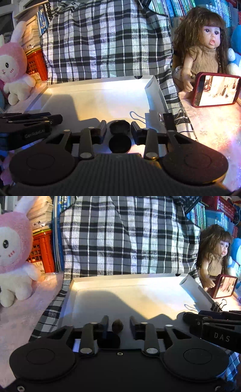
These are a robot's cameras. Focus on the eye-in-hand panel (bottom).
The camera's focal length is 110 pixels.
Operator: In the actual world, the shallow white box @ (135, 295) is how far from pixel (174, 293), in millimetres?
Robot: 99 mm
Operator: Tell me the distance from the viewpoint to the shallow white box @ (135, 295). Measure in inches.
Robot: 9.3 in
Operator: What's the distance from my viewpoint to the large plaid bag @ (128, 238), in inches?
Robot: 9.9 in
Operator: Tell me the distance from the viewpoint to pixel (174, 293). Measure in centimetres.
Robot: 25.0 cm
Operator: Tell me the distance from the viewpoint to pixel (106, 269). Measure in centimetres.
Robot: 27.6 cm
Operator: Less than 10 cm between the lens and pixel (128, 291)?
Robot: no
